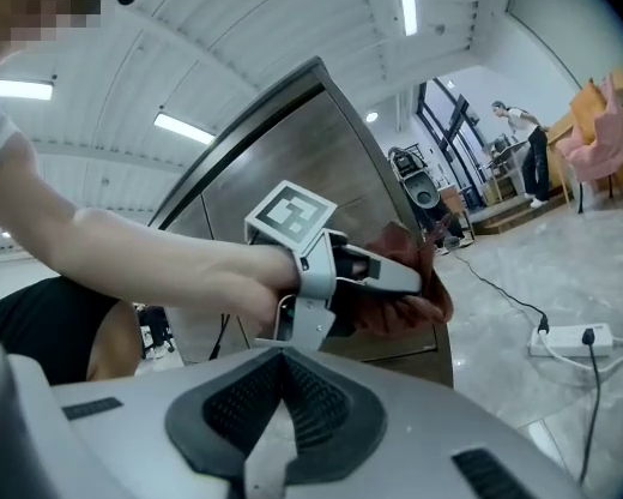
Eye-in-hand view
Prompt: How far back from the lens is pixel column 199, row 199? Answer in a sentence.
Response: The photo places pixel column 199, row 199 at a depth of 40.6 cm.

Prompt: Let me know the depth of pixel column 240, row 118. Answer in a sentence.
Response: In this image, the depth of pixel column 240, row 118 is roughly 33.4 cm.

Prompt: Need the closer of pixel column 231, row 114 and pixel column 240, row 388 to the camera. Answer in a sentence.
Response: Depth-wise, of pixel column 231, row 114 and pixel column 240, row 388, the nearer is pixel column 240, row 388.

